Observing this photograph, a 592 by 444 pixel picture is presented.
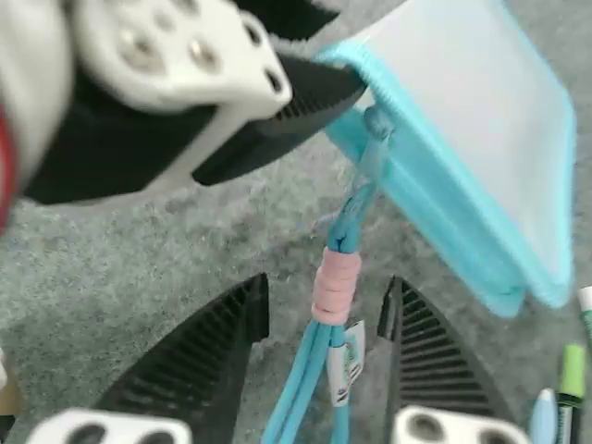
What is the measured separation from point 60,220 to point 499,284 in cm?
20.7

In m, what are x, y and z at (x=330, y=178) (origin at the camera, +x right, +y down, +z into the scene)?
(0.015, -0.026, 0.242)

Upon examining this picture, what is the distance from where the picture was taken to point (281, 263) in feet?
0.715

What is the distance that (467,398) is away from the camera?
8.3 centimetres

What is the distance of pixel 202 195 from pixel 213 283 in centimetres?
4.9

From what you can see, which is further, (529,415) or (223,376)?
(529,415)

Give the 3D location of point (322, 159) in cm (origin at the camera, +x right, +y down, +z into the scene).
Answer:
(1.0, -3.7, 24.6)

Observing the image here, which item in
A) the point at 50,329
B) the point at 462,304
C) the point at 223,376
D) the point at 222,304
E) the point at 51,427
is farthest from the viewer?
the point at 462,304

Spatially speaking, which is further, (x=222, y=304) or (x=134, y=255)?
(x=134, y=255)

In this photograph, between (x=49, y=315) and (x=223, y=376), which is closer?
(x=223, y=376)

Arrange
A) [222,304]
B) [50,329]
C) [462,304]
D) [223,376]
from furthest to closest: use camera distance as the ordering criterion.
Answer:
[462,304]
[50,329]
[222,304]
[223,376]

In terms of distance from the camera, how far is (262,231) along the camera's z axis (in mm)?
223

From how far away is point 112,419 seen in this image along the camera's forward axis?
0.071 metres

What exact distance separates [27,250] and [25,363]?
2.12 inches

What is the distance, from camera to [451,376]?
0.291ft

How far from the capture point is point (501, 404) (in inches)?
3.21

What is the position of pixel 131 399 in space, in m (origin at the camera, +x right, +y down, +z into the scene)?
(-0.033, 0.034, 0.080)

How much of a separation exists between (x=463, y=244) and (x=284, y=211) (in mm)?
100

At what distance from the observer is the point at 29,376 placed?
0.182m

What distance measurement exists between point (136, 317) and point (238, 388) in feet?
0.370

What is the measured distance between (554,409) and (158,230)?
0.215m

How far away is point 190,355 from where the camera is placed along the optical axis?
3.72 inches

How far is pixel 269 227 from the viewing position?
22.5 centimetres
